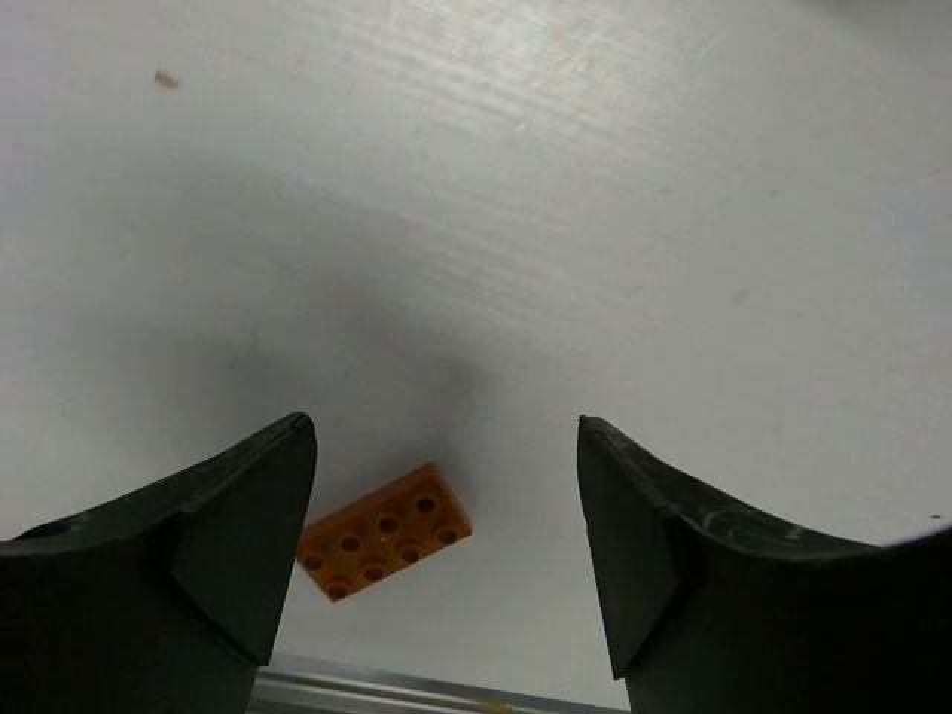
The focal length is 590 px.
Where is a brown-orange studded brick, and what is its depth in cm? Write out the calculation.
Position in the image: (381, 534)
Edges: (308, 571), (455, 496)
Size in the image = sqrt((455 - 308)^2 + (571 - 496)^2) = 165 px
Real size ≈ 6.3 cm
Depth = focal length * real size / size in the image = 590 * 6.3 / 165 = 22.5 cm
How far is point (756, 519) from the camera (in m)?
0.081
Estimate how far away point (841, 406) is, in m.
0.233
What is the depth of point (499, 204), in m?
0.190
